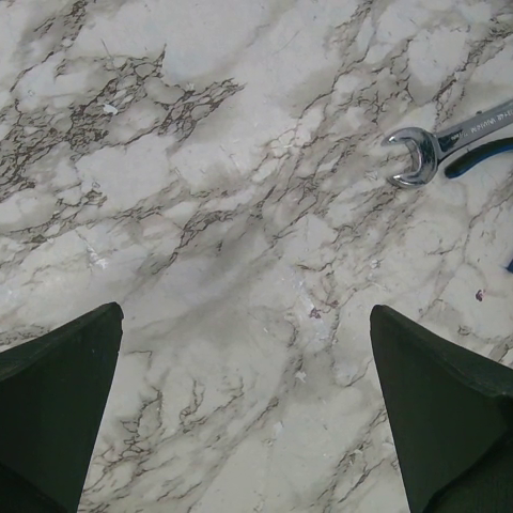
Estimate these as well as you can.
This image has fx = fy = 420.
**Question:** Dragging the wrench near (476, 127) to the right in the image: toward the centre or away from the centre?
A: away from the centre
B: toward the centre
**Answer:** A: away from the centre

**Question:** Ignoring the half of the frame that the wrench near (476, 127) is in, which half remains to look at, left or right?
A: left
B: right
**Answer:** A: left

